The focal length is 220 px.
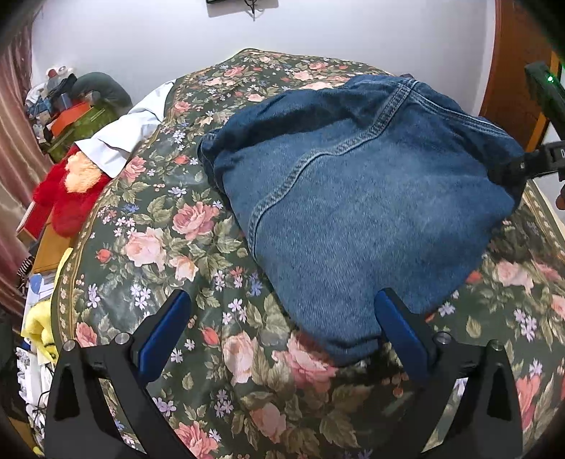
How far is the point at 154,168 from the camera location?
12.08 inches

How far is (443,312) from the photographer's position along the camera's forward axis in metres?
0.125

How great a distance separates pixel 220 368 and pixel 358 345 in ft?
0.460

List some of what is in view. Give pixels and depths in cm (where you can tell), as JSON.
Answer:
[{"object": "green box", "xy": [77, 123]}, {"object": "white cloth", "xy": [124, 137], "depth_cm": 41.3}, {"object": "wooden door", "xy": [512, 62]}, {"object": "floral bedspread", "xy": [167, 249], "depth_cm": 23.6}, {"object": "red plush toy", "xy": [70, 191]}]

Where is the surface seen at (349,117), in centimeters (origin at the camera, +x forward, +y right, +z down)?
(18.6, 6.4, -10.7)

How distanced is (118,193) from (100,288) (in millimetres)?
157

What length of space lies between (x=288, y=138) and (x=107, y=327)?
266 mm

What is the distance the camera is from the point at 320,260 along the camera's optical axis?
144mm

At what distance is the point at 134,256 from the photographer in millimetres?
211

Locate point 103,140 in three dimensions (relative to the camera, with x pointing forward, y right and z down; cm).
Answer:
(39.2, -46.0, -22.8)

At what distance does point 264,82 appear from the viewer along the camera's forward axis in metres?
0.500

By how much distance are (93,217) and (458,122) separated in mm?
440

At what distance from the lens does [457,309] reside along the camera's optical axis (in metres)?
0.122

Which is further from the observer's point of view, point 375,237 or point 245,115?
point 245,115

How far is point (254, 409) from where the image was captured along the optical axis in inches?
5.15

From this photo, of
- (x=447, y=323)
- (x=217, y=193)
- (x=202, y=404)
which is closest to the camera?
(x=447, y=323)

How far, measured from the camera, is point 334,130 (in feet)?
0.620

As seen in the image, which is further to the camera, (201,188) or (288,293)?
(201,188)
